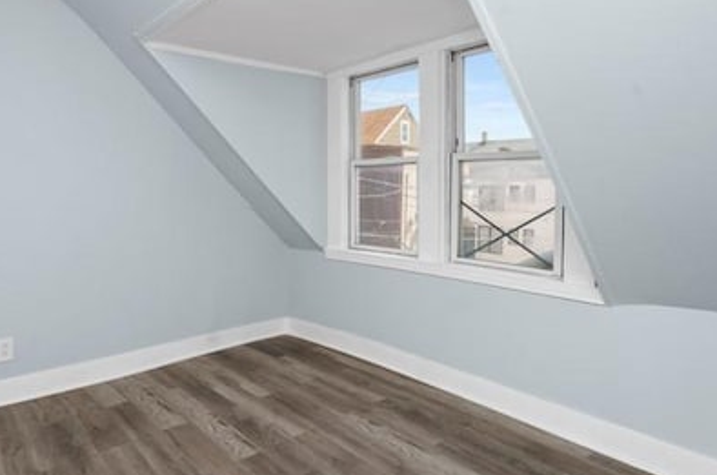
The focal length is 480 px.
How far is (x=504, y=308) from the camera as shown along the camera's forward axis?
2.80 meters

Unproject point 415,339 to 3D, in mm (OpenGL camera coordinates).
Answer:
(323, -618, -3209)

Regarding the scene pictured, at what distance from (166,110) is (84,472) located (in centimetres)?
214

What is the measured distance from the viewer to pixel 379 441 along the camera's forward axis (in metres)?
2.48

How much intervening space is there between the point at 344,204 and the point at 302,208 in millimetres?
347

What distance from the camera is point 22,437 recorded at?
2195mm

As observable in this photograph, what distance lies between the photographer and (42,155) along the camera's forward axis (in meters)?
2.47

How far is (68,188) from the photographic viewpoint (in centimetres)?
260

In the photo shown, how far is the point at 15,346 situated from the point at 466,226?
2.71m

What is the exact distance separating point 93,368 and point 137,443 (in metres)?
0.81

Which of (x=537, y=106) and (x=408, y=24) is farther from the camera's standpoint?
(x=408, y=24)

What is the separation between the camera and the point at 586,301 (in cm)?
252

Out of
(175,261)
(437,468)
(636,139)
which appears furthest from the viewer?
(175,261)

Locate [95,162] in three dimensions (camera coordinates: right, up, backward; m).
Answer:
(-1.63, 0.46, -2.70)

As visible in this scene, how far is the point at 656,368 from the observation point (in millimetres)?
2407

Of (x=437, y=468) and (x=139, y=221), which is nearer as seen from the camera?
(x=437, y=468)

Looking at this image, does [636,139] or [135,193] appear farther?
[135,193]

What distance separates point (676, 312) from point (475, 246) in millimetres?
969

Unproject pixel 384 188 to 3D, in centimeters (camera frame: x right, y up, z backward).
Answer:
(16, 36, -347)

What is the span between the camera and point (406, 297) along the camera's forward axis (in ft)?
10.6

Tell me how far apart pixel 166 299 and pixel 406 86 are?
2.18 metres

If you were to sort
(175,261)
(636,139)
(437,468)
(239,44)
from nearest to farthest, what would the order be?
(636,139) < (437,468) < (239,44) < (175,261)

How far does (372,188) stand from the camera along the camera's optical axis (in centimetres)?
356
